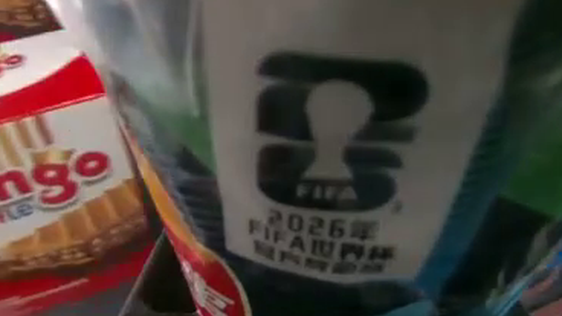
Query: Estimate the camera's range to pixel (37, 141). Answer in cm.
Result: 17.7 centimeters
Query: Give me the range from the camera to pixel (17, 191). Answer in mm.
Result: 189 millimeters
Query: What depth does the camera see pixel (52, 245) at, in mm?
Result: 219 millimeters
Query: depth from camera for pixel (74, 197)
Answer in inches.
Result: 8.1 inches
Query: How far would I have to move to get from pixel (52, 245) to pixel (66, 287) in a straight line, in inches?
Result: 1.5 inches
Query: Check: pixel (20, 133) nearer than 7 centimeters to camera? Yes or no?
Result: No
